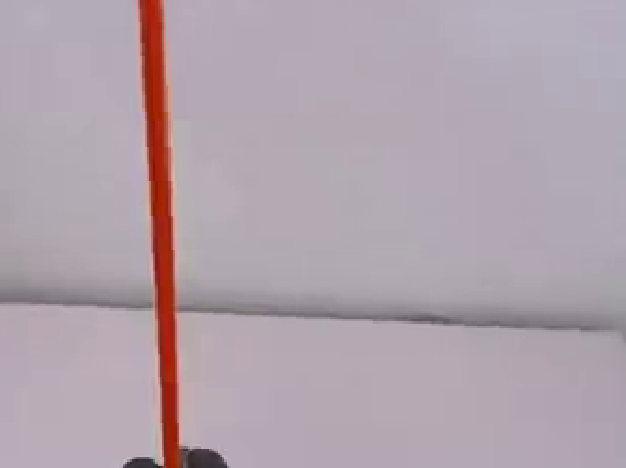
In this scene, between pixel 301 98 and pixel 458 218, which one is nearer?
pixel 301 98

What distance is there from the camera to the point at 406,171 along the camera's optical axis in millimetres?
656

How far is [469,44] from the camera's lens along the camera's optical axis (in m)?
0.593

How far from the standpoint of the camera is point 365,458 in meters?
0.614

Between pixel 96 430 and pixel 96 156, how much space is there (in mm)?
174

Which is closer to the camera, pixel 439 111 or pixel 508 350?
pixel 439 111

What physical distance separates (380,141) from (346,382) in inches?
7.33

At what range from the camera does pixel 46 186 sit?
21.08 inches

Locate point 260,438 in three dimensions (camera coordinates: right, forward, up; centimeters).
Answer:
(-3.7, 58.1, -13.8)

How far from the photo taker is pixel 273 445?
584 millimetres

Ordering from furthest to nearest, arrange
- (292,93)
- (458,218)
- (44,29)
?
(458,218)
(292,93)
(44,29)

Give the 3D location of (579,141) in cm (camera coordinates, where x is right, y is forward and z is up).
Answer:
(20.6, 70.4, 7.4)

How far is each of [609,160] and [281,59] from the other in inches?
12.90

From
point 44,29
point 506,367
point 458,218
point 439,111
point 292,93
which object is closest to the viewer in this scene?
point 44,29

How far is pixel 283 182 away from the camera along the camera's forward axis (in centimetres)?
61.4

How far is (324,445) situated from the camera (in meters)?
0.607

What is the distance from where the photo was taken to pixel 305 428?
2.001 ft

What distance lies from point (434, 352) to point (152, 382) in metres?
0.272

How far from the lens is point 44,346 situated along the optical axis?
1.814 ft

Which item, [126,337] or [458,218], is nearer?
[126,337]

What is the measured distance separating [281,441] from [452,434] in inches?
6.07

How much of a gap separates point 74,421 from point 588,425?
17.81 inches

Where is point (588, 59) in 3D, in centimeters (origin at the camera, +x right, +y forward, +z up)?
(19.6, 64.4, 12.7)
